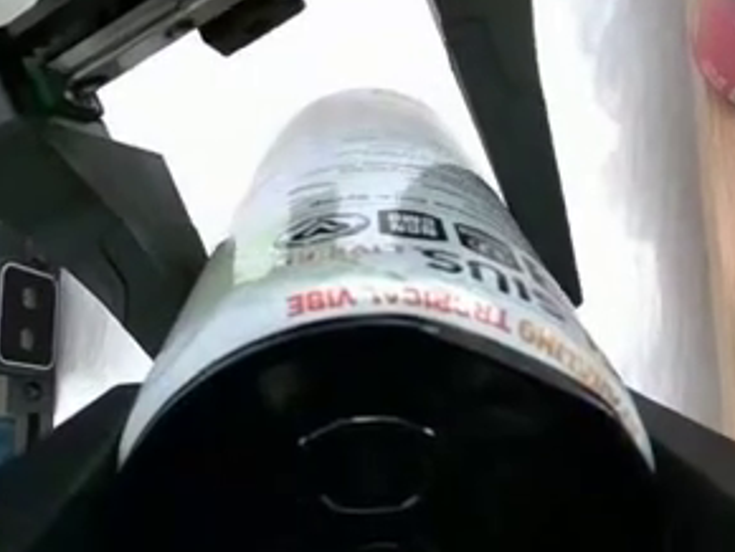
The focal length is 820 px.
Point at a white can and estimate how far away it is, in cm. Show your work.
Position in the image: (389, 505)
Edge pixels: (131, 419), (640, 425)
Span in pixels = sqrt((640 - 131)^2 + (425 - 419)^2) = 509 px
Real span: about 5.1 cm
Depth = focal length * real span / span in pixels = 820 * 5.1 / 509 = 8.2 cm
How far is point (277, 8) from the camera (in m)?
0.17
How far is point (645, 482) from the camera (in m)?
0.08
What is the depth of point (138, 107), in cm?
38.8
